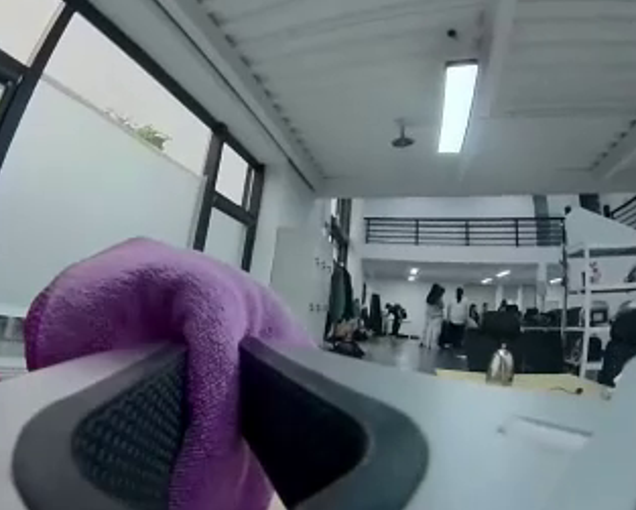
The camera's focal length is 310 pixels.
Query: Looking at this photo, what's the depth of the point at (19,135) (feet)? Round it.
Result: 3 feet.
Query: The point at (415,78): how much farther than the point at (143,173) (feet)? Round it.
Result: 2 feet.
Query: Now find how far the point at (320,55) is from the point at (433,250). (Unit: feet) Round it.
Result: 15 feet.
